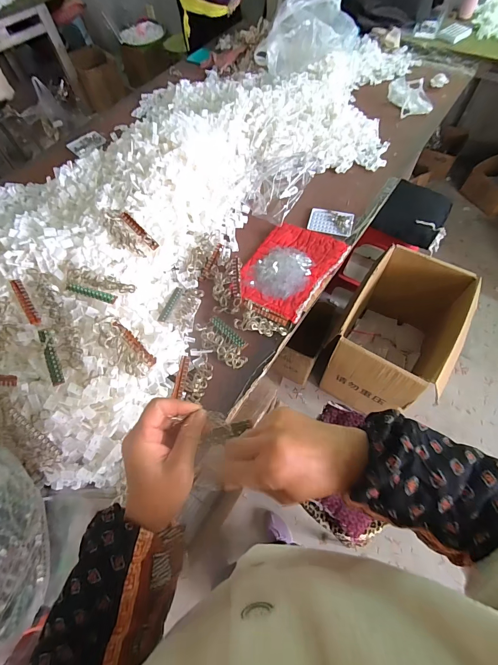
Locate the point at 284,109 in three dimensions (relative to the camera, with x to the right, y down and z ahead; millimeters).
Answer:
(126, -794, 1105)

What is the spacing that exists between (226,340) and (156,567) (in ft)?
1.746

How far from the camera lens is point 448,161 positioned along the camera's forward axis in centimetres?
200.6

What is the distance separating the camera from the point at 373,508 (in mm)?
268

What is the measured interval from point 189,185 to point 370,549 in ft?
4.589

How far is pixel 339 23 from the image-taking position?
1308 millimetres

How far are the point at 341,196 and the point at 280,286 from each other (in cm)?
42.1

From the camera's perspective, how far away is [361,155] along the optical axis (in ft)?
3.550

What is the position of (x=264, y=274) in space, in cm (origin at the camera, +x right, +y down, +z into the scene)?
(4.2, -16.0, 86.1)

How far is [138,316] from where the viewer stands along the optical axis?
743 millimetres

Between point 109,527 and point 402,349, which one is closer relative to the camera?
point 109,527

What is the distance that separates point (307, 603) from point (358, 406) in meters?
1.161

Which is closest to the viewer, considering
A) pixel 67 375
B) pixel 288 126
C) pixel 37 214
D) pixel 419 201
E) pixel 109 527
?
pixel 109 527

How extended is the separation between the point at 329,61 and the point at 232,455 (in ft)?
5.352

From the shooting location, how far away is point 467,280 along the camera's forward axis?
43.84 inches

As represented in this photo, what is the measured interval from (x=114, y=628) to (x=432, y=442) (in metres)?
0.316

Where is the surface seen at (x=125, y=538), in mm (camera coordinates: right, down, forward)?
(-105, 176, 264)

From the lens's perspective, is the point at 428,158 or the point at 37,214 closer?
the point at 37,214

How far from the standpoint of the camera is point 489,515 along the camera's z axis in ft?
0.853

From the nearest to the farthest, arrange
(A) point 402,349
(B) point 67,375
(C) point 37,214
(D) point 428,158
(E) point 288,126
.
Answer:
(B) point 67,375 → (C) point 37,214 → (E) point 288,126 → (A) point 402,349 → (D) point 428,158

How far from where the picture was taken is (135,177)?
874mm

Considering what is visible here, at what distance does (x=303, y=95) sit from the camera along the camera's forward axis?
1.146m
